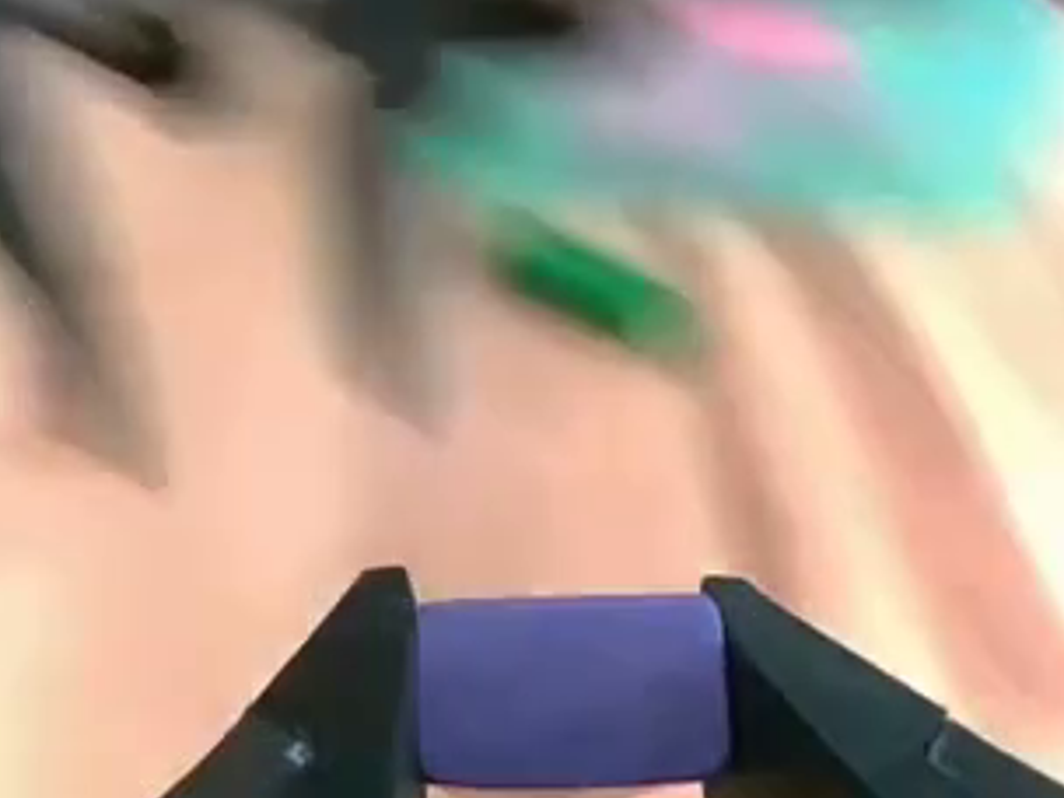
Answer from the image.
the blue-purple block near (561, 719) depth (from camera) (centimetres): 8.2
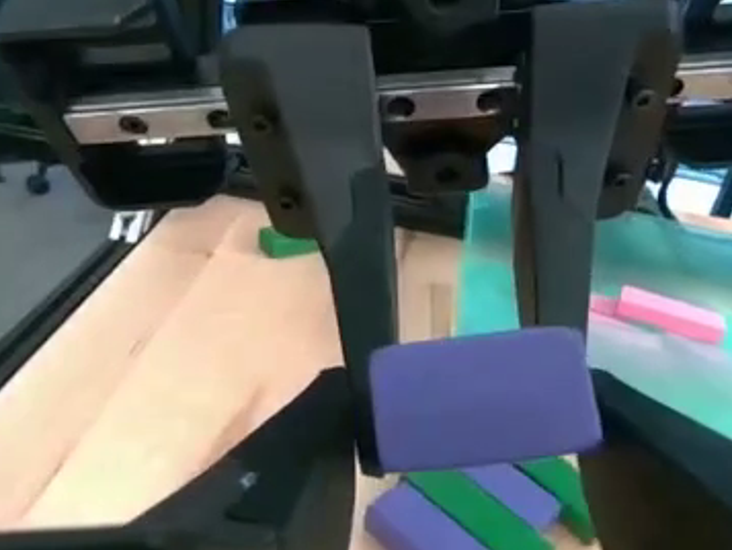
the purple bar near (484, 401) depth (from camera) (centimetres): 8.4
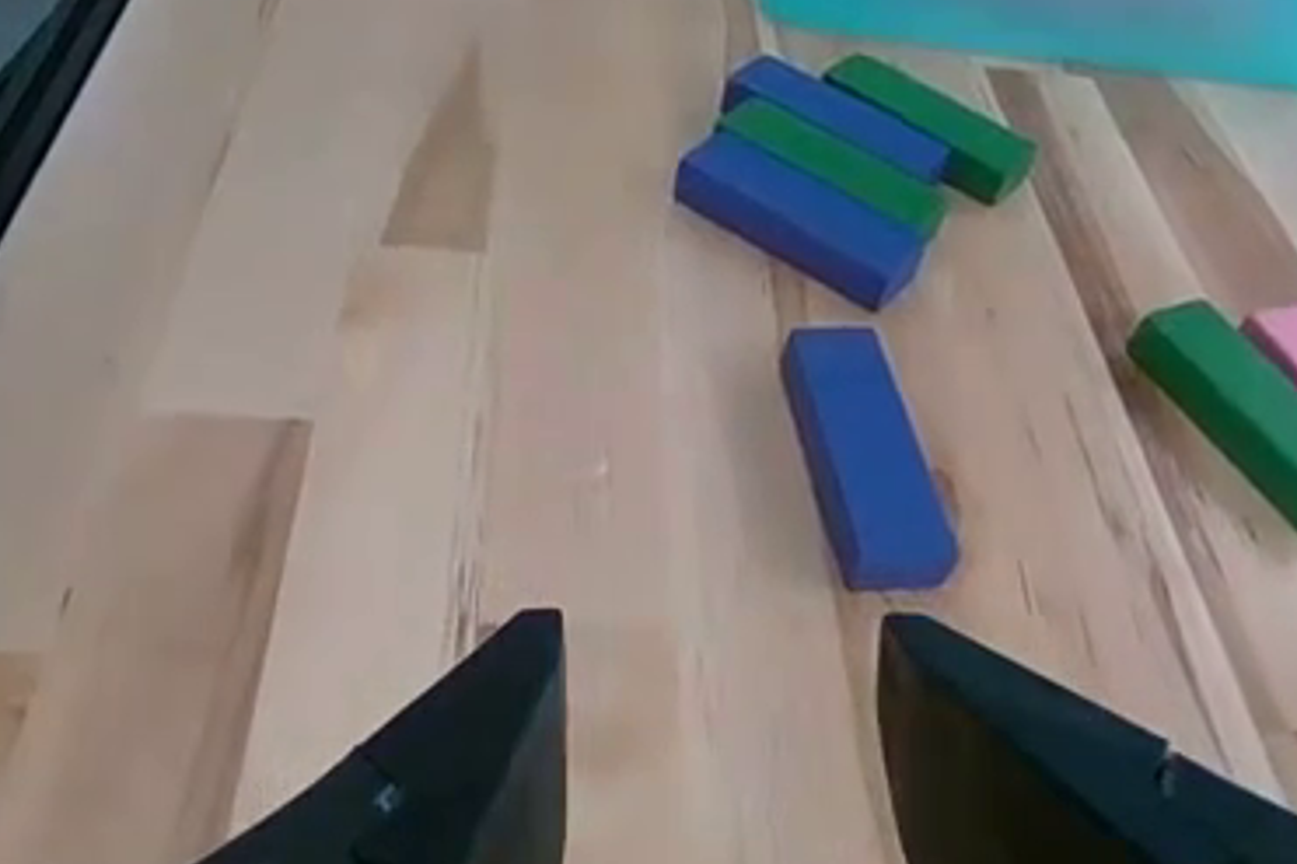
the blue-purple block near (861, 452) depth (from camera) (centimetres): 28.1
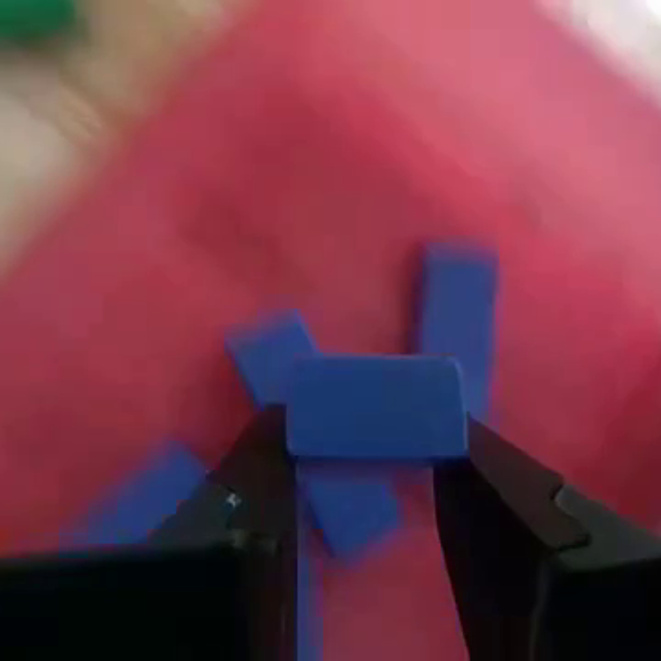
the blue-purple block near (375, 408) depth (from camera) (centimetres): 7.8
